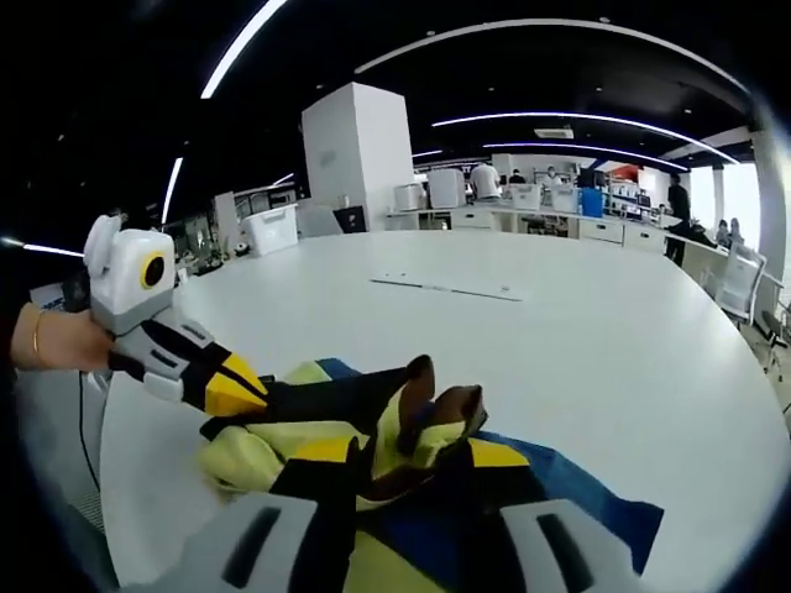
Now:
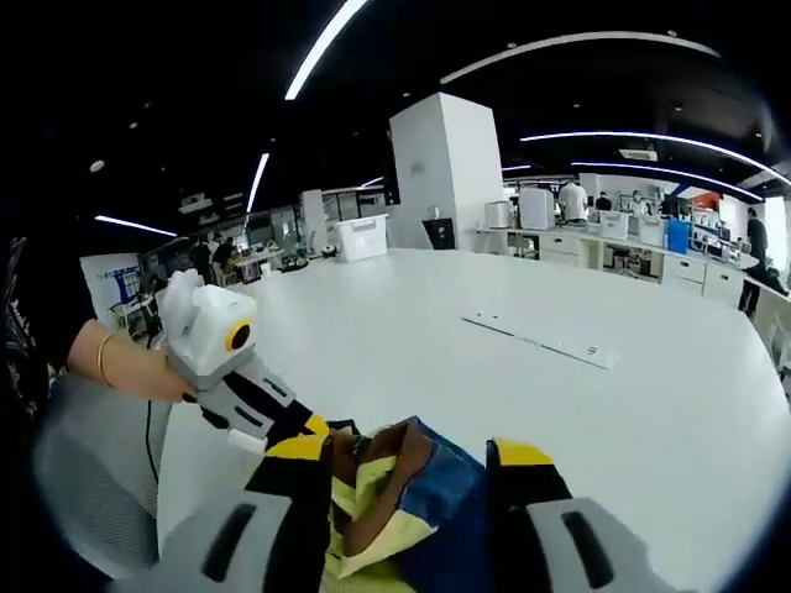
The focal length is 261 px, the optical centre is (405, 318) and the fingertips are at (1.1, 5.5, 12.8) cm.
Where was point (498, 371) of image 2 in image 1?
[409, 314]
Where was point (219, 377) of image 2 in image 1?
[136, 321]
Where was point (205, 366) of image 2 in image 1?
[121, 303]
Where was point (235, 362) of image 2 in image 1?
[152, 307]
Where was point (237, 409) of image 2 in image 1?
[154, 353]
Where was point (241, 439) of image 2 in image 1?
[157, 382]
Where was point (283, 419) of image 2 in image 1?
[200, 359]
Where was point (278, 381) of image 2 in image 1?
[196, 325]
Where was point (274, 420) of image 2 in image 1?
[190, 361]
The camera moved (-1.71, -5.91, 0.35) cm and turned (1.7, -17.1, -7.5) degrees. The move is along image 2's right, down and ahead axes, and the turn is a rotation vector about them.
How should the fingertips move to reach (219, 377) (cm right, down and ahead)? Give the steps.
Match in image 1: (136, 321)
Lens distortion: too large to triangulate
Depth ~ 16.3 cm
Right of the camera ~ -14.6 cm
Down from the camera ~ 4.6 cm
From the fingertips = (right, down, depth) - fingertips = (-14.6, 4.6, 16.3) - (1.1, 5.5, 12.8) = (-15.7, -0.9, 3.5) cm
If I closed now, would that point be between the fingertips? no
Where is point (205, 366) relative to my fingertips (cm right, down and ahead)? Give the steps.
Match in image 1: (121, 303)
Lens distortion: too large to triangulate
Depth ~ 14.0 cm
Right of the camera ~ -13.9 cm
Down from the camera ~ 3.3 cm
From the fingertips = (right, down, depth) - fingertips = (-13.9, 3.3, 14.0) - (1.1, 5.5, 12.8) = (-15.0, -2.2, 1.2) cm
If I closed now, would that point be between the fingertips? no
